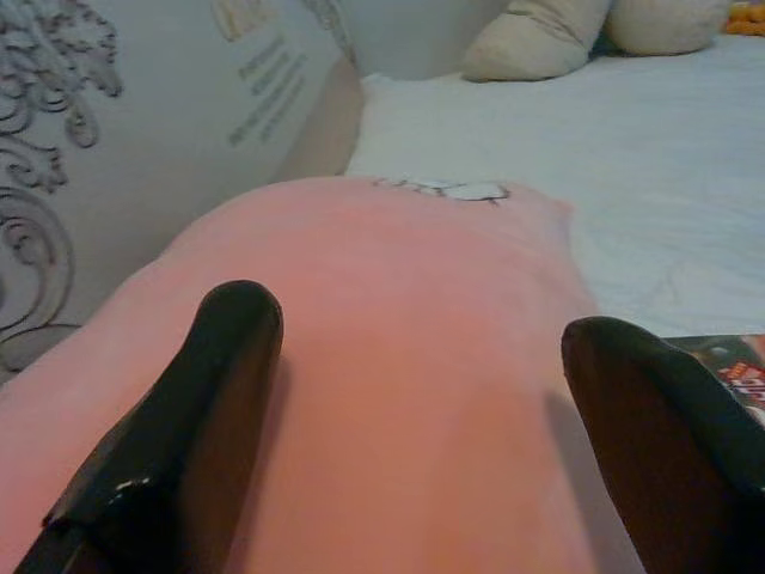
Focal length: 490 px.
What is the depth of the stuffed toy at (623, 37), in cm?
88.0
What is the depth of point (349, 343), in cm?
12.9
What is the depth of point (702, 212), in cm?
44.9
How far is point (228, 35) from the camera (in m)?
0.437
